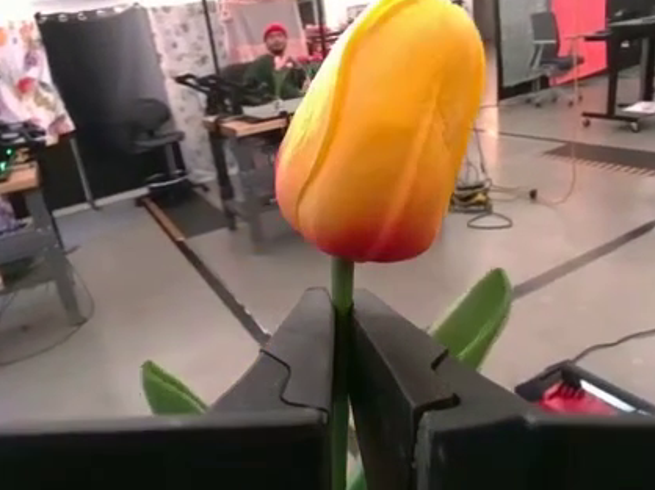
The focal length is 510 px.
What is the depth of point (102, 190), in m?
4.981
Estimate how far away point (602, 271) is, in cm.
255.7
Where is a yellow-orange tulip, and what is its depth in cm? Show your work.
Position in the image: (379, 130)
Edges: (308, 93), (462, 157)
Span in the image = sqrt((462 - 308)^2 + (157 - 93)^2) = 167 px
True span: about 2.9 cm
Depth = focal length * true span / span in the image = 510 * 2.9 / 167 = 8.9 cm
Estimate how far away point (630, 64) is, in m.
5.193
